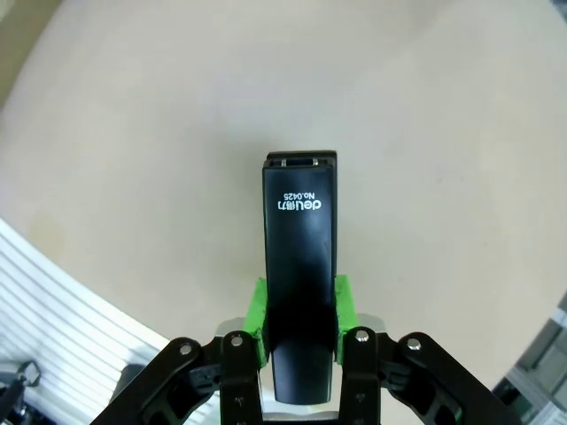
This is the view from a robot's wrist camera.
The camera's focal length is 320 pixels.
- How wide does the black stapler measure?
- Side to side, the width of the black stapler is about 2.8 cm.
